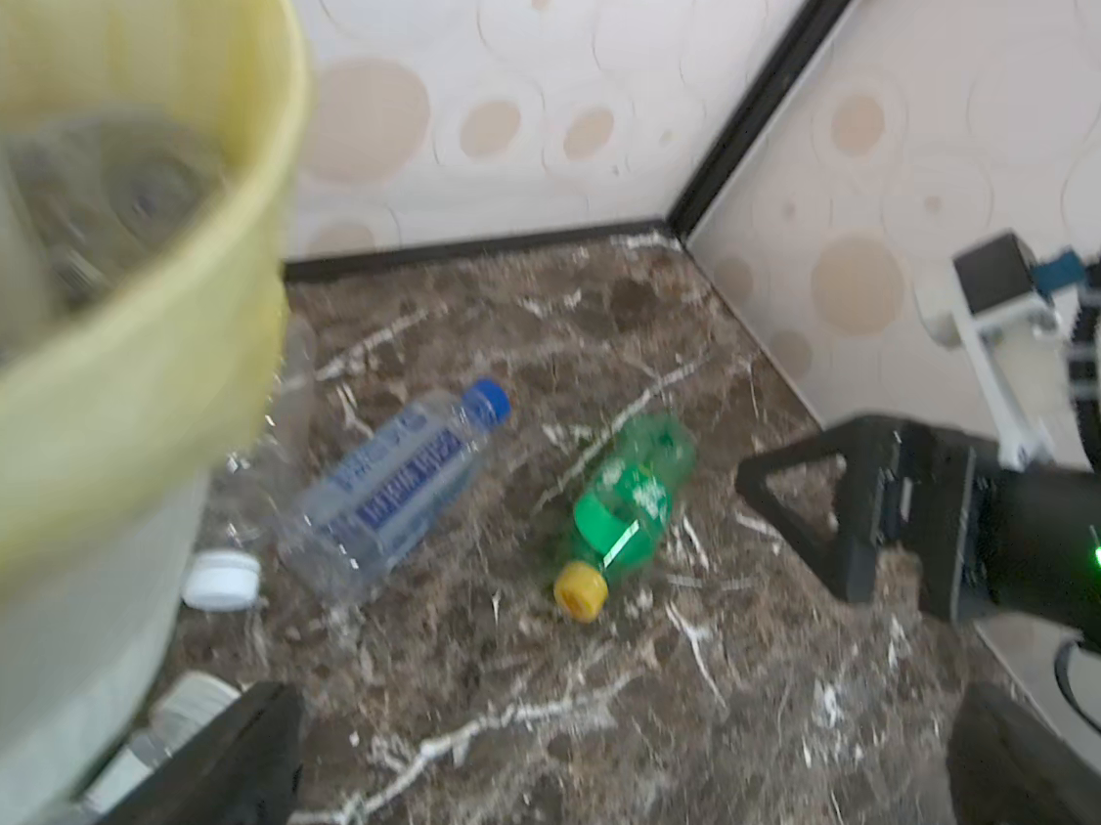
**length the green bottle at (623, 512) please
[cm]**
15.4 cm end to end.

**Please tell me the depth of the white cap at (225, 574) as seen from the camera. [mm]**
Around 326 mm.

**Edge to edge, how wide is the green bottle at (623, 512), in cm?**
I'd estimate 6.0 cm.

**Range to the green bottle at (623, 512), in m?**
Depth: 0.435 m.

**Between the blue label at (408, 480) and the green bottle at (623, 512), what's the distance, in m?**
It comes to 0.141 m.

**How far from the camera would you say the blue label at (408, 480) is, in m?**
About 0.372 m.

